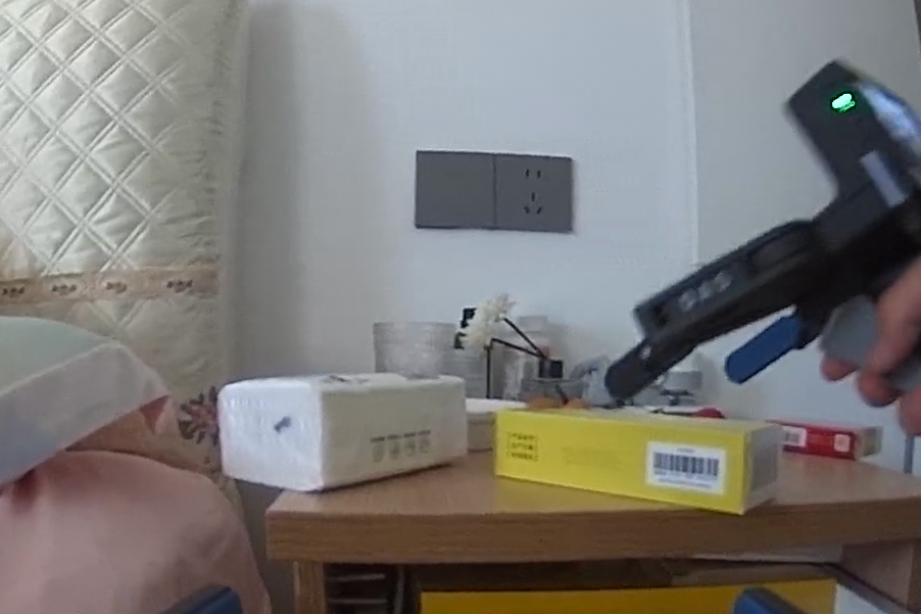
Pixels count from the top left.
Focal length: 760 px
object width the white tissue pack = 5.9 centimeters
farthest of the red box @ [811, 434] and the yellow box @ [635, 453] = The red box
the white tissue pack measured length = 15.5 centimeters
